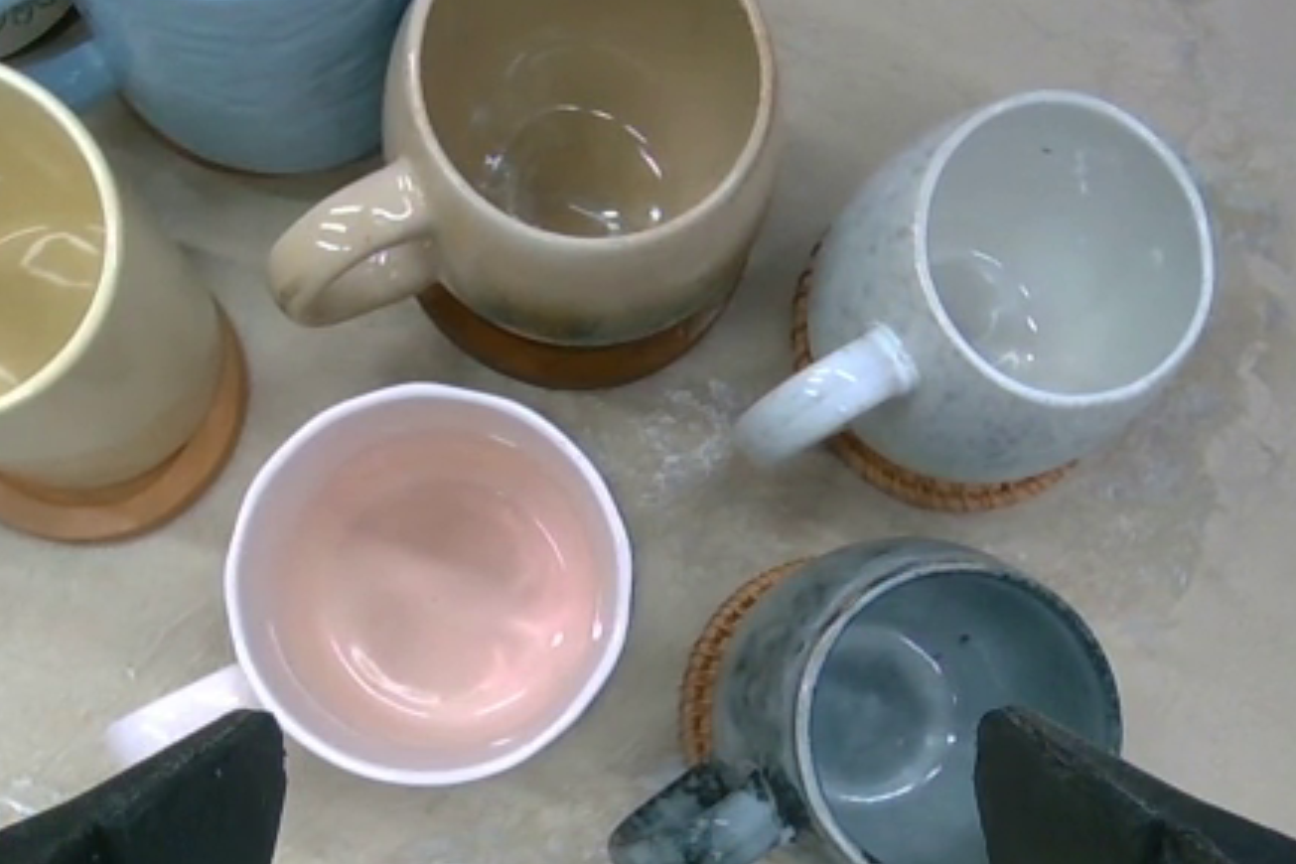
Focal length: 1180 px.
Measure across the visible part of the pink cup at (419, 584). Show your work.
Actual size: about 8.8 cm
Endpoints: (223, 569), (630, 602)
Apparent size = sqrt((630 - 223)^2 + (602 - 569)^2) = 408 px
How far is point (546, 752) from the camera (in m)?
0.353
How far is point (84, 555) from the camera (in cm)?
33.9
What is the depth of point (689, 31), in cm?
29.1
